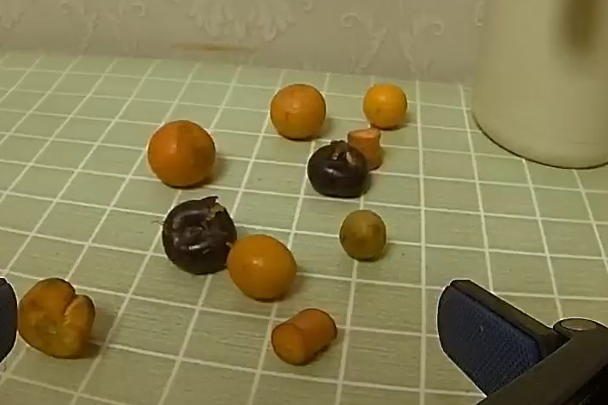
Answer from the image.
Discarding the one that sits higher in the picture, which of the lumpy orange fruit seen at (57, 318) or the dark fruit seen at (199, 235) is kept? the lumpy orange fruit
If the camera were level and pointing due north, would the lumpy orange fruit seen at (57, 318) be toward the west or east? west
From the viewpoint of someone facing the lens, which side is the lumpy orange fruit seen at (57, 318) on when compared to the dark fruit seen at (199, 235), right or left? right
